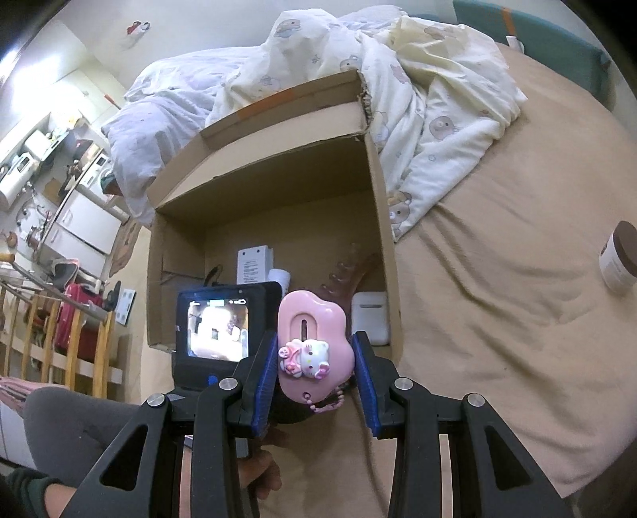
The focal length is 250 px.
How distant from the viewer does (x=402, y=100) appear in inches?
10.79

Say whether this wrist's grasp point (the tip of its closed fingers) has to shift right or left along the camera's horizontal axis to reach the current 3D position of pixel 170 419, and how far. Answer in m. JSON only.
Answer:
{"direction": "left", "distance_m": 0.049}

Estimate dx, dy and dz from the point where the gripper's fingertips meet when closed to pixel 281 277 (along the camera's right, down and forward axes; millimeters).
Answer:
(-40, -36, 142)

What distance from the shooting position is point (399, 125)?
0.276 m

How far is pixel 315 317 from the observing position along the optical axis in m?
0.109

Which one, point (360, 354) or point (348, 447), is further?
point (348, 447)

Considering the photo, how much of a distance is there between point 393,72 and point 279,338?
1.332 ft

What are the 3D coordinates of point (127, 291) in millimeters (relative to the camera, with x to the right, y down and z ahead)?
(-1410, 110, 1420)

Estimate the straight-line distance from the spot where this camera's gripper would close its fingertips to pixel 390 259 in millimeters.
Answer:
82

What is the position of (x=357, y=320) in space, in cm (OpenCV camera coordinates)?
(4.0, 4.4, 23.6)

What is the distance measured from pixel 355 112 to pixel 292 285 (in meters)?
0.212

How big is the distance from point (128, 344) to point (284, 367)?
166.5 cm

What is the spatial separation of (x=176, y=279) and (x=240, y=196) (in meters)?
0.146

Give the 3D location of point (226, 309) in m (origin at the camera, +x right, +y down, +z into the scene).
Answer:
(-0.059, 0.021, 0.151)

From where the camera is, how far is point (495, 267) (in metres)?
0.209

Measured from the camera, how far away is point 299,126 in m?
0.246

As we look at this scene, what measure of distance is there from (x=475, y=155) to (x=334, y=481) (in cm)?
42.8

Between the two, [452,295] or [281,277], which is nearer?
[452,295]

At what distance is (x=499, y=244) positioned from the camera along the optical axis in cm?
21.5

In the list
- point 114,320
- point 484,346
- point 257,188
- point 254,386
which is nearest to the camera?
point 254,386

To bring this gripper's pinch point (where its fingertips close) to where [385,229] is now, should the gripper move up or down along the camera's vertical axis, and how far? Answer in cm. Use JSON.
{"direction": "up", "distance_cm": 7.1}

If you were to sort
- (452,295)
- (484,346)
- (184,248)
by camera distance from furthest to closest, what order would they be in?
(184,248), (452,295), (484,346)

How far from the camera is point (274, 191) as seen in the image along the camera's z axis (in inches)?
10.25

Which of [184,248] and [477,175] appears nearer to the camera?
[477,175]

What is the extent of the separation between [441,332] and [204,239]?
1.141 feet

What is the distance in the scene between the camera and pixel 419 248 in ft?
0.851

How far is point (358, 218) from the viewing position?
0.266 m
